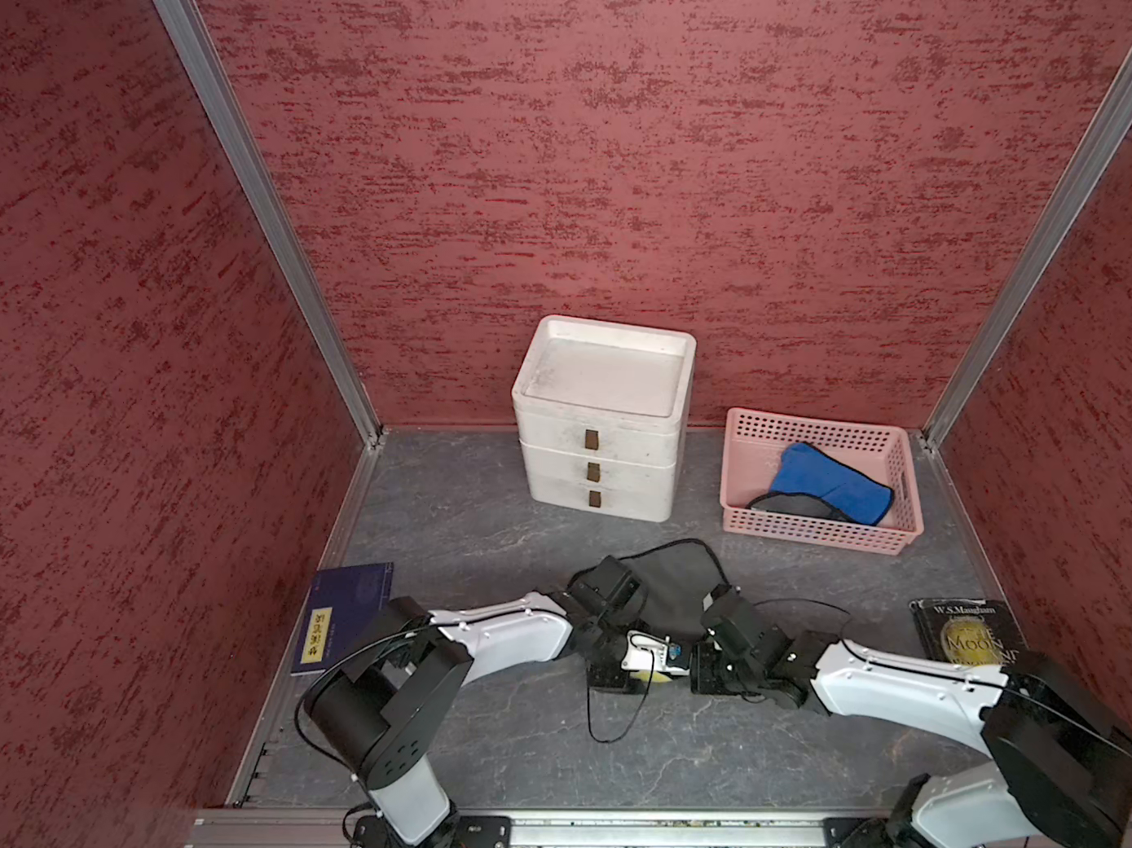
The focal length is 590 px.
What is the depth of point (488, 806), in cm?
79.1
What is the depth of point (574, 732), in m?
0.851
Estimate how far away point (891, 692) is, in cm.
54.2
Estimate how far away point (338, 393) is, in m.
1.154
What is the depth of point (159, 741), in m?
0.707
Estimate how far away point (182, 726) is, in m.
0.745
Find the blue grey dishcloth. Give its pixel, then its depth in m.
(808, 481), 1.141 m
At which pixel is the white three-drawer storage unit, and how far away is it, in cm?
(602, 406), 92.7 cm
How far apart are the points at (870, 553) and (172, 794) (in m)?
1.074
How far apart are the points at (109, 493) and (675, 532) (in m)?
0.786
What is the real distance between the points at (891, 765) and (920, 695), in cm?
38.9
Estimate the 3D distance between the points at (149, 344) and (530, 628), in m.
0.566
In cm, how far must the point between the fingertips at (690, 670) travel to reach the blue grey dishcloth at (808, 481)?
46.3
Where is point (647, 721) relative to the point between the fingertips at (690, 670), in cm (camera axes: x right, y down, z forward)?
-6.5, 6.9, -1.8
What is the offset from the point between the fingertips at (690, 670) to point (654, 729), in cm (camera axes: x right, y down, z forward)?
-5.6, 7.7, -2.7
